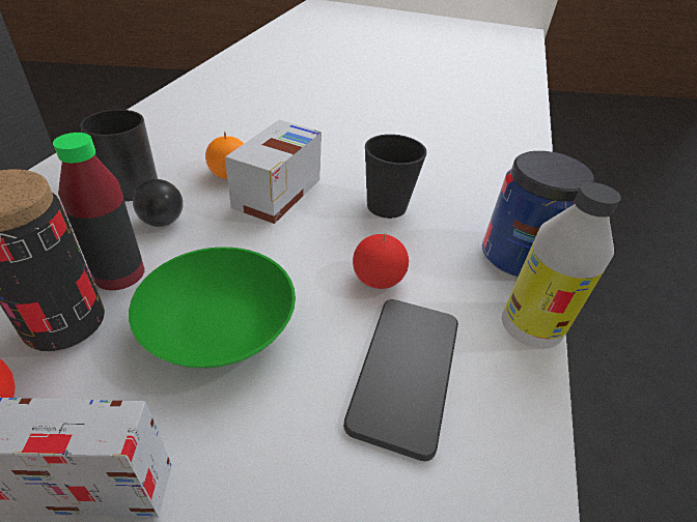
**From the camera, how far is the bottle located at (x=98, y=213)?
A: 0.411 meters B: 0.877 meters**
A: 0.411 meters

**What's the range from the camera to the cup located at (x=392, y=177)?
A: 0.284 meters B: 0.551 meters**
B: 0.551 meters

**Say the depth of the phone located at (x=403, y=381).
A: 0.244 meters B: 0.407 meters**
B: 0.407 meters

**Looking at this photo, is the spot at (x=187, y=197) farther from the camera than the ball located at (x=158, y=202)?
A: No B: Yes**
B: Yes

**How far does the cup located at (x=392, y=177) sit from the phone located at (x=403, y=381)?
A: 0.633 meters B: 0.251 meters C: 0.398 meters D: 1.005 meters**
B: 0.251 meters

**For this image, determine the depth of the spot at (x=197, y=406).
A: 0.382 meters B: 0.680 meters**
A: 0.382 meters

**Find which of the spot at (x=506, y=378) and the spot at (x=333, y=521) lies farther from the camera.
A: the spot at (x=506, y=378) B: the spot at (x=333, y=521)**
A: the spot at (x=506, y=378)

